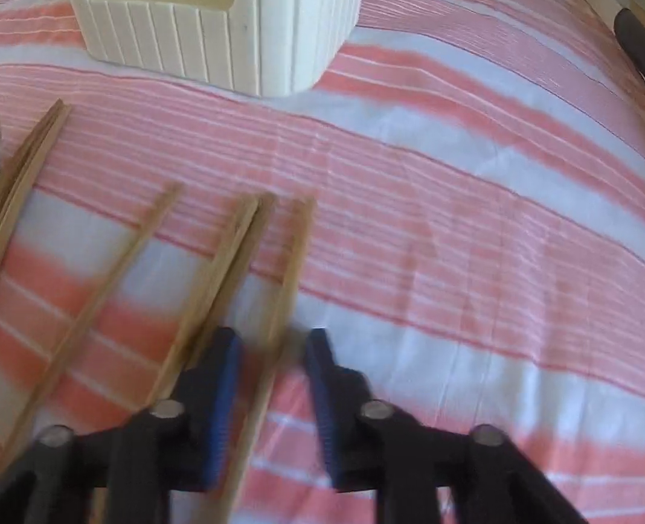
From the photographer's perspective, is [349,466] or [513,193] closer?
[349,466]

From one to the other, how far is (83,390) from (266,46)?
0.523 ft

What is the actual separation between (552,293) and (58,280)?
214 mm

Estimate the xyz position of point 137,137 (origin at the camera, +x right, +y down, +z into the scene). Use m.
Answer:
(-0.087, -0.059, 0.153)

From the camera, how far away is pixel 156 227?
0.136 metres

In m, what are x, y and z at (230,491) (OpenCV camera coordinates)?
(-0.027, 0.077, 0.103)

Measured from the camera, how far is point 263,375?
0.397 ft

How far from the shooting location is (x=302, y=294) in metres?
0.134

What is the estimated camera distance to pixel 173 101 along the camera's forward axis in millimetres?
163

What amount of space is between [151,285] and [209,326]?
0.092 feet

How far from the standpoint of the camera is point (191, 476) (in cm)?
6.1

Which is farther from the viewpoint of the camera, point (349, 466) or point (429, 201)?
point (429, 201)

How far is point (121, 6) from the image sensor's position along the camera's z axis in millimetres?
135

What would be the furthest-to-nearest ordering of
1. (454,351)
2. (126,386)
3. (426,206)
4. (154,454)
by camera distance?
(426,206)
(454,351)
(126,386)
(154,454)

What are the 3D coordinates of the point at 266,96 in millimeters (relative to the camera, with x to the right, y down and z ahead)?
(-27, -82, 171)

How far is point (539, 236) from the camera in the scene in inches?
6.30

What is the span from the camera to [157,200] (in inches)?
5.58

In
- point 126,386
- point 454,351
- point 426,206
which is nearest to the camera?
point 126,386

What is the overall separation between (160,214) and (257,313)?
0.057 meters

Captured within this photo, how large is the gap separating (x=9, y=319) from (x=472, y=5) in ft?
1.288

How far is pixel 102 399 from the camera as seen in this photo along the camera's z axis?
0.352ft

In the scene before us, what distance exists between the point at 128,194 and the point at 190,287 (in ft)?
0.172

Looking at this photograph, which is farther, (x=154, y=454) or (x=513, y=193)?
(x=513, y=193)
